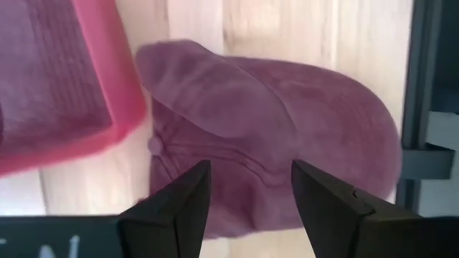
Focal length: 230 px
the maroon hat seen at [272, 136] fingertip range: 0.06 meters
